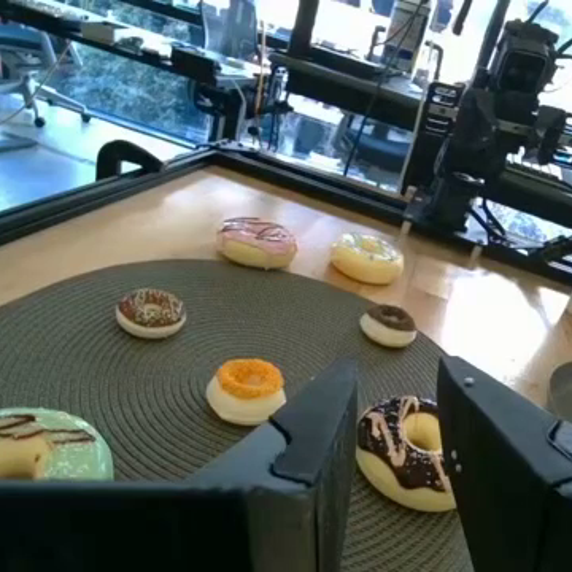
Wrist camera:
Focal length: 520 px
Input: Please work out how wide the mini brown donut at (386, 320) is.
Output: 5cm.
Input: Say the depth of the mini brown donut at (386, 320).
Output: 47cm.
